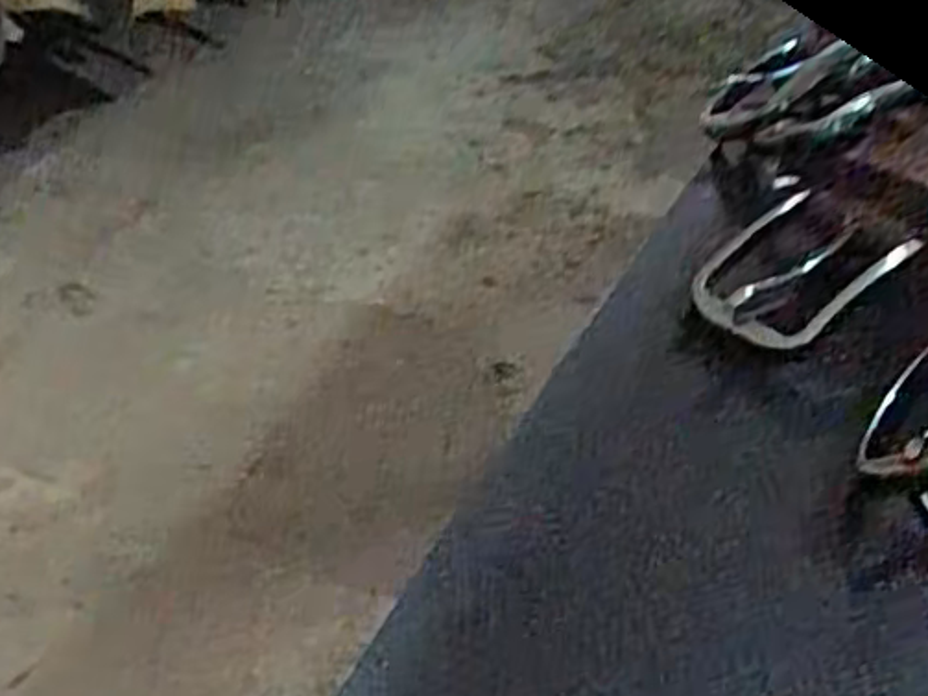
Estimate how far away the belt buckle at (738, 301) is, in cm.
33.1
